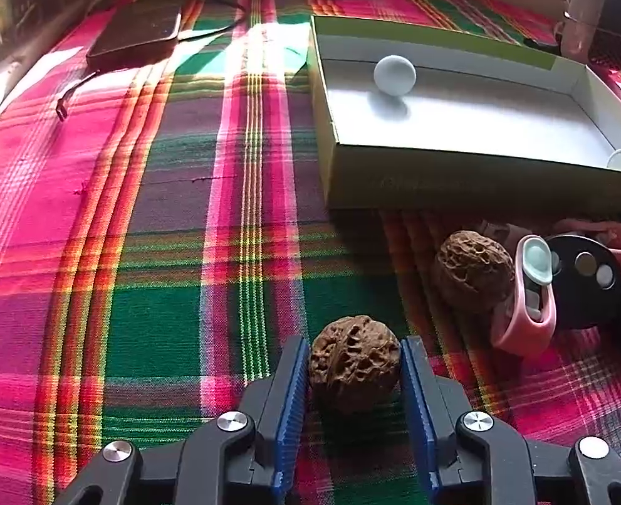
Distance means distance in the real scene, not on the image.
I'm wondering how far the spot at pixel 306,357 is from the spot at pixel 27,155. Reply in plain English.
They're about 20.9 centimeters apart.

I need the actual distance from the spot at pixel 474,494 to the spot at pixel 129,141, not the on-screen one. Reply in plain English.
roughly 21.6 centimeters

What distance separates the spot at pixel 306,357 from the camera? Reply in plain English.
It's 11.3 centimeters away.

